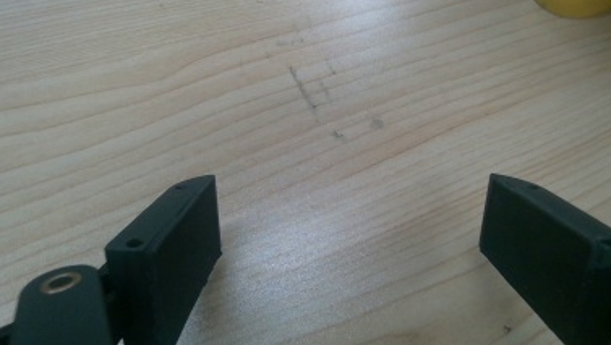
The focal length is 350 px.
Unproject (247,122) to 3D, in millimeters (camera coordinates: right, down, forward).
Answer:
(-22, -19, 134)

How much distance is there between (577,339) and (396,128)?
3.45 inches

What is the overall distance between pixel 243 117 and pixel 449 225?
0.275ft

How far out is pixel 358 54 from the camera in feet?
0.508

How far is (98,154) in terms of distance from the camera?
125 millimetres

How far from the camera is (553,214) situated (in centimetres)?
7.0

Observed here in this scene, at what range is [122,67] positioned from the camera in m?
0.145

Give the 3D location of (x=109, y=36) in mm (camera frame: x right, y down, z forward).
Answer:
(-84, -59, 153)

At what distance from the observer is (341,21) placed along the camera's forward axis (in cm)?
16.5

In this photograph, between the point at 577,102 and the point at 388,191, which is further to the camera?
the point at 577,102

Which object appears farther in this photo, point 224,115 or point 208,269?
point 224,115

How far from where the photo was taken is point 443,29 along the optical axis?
0.545 ft

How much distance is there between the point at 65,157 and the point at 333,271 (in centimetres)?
10.0

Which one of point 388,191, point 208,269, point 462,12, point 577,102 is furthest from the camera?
point 462,12

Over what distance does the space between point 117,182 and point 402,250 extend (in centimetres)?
9.8

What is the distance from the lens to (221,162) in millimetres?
125

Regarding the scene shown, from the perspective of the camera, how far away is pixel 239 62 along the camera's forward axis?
0.150m

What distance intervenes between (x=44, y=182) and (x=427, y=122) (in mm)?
139

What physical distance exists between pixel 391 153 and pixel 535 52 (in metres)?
0.096

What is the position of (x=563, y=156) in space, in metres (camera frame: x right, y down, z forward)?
(0.101, -0.006, 0.134)

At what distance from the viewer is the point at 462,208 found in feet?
0.397

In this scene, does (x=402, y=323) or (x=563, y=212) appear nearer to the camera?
(x=563, y=212)

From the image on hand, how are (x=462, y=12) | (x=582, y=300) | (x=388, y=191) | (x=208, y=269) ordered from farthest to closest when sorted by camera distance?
(x=462, y=12), (x=388, y=191), (x=208, y=269), (x=582, y=300)
